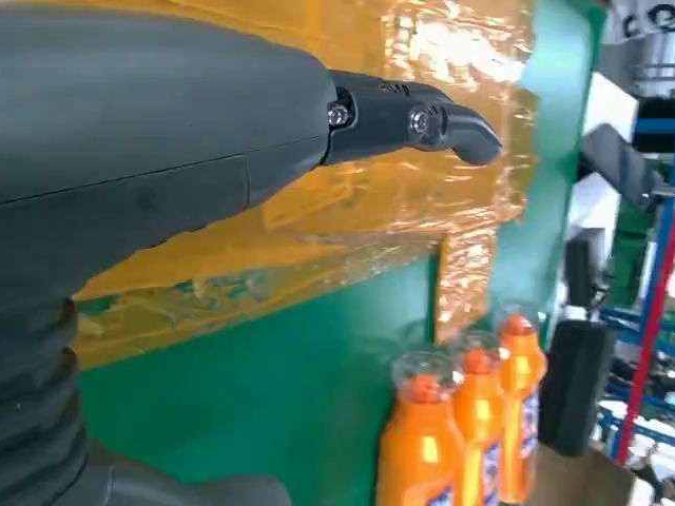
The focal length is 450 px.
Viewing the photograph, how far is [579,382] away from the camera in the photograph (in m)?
0.81

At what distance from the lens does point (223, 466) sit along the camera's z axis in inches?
11.37

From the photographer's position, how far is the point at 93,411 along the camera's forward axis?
0.726ft

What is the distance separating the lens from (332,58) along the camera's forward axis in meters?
0.27

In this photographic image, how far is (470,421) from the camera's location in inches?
17.86

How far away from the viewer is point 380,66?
300mm

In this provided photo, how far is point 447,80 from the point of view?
1.193 feet
